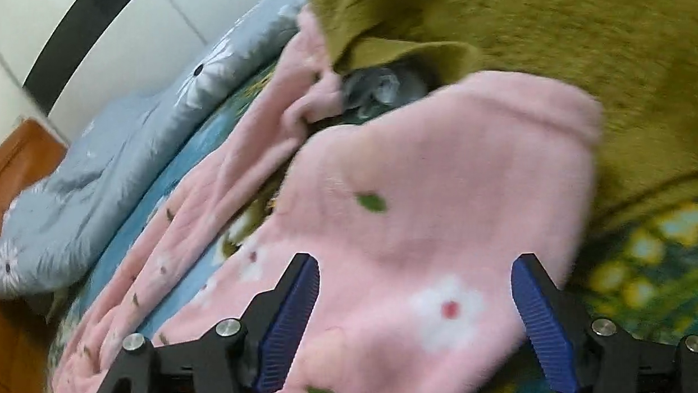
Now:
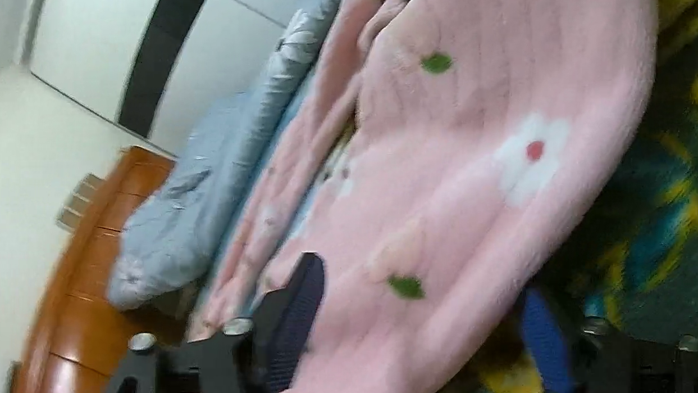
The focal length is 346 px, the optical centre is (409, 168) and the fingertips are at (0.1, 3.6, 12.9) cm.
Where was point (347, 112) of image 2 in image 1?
[257, 185]
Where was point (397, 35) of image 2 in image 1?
[337, 156]
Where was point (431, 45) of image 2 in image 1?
[370, 183]
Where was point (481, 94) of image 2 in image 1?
[409, 244]
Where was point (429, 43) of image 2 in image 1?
[369, 181]
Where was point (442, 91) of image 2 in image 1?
[371, 228]
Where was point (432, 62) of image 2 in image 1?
[367, 199]
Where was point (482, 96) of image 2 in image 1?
[409, 246]
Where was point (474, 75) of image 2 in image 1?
[406, 225]
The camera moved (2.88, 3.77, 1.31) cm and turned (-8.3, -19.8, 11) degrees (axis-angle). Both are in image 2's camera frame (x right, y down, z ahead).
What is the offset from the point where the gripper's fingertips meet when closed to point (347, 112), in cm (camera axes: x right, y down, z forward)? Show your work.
Same point in image 1: (257, 185)
Lens distortion: too large to triangulate
Depth by eye ≈ 32.7 cm
Right of the camera ≈ -6.0 cm
Down from the camera ≈ -5.4 cm
Offset = (right, down, depth) - fingertips = (-6.0, -5.4, 32.7) - (0.1, 3.6, 12.9) = (-6.1, -9.0, 19.8) cm
Between the fingers? no
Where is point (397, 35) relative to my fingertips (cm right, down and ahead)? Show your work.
Same point in image 1: (337, 156)
Lens distortion: too large to triangulate
Depth by eye ≈ 16.1 cm
Right of the camera ≈ -0.6 cm
Down from the camera ≈ -6.6 cm
Offset = (right, down, depth) - fingertips = (-0.6, -6.6, 16.1) - (0.1, 3.6, 12.9) = (-0.7, -10.2, 3.2) cm
Between the fingers? no
